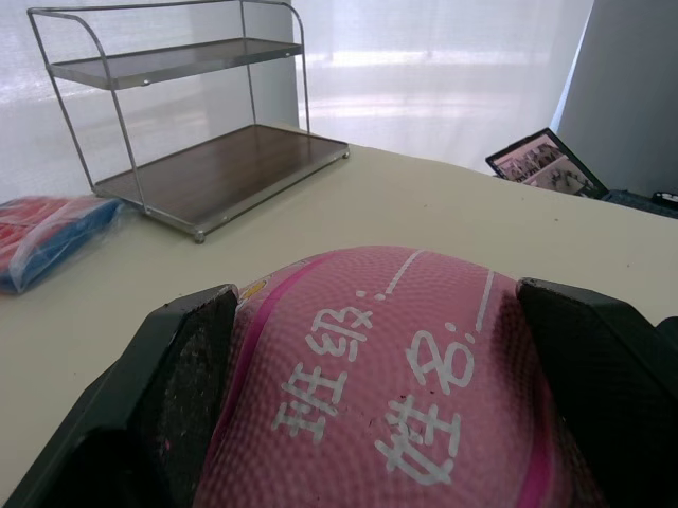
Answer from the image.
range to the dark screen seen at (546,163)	37.2in.
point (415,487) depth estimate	2.5in.
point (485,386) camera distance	3.1in.
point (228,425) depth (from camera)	3.2in.
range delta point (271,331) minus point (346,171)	-21.5in.
